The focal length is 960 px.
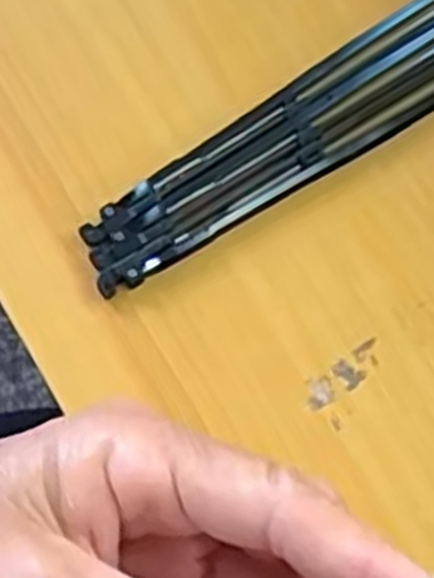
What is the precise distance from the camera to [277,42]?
1.149 ft

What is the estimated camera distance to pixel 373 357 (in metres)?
0.323

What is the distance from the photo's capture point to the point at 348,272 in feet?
1.081

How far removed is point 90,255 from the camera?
12.74 inches

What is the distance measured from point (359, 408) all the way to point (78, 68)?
0.154 m

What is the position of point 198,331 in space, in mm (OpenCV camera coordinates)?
(-6, 15, 322)

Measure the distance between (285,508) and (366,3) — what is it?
0.222 metres

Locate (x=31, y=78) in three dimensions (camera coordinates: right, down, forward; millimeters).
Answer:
(-66, -74, 341)

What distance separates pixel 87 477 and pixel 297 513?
1.82 inches

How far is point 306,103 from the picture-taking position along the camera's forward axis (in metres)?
0.341

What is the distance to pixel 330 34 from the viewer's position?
1.147 feet

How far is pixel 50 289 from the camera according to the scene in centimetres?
32.4

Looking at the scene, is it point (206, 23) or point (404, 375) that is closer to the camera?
point (404, 375)

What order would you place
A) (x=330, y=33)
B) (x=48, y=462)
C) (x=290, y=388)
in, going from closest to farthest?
(x=48, y=462), (x=290, y=388), (x=330, y=33)

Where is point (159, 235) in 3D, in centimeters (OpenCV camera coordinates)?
(-2.0, -1.8, 32.6)

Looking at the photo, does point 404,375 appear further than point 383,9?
No

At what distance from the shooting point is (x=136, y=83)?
34.6 cm

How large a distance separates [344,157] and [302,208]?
0.078 feet

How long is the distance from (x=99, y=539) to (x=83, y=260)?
13.7 centimetres

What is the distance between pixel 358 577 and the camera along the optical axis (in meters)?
0.187

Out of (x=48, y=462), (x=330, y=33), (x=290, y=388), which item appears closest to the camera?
(x=48, y=462)

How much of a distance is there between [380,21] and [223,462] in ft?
0.680

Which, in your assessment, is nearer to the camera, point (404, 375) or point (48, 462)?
point (48, 462)
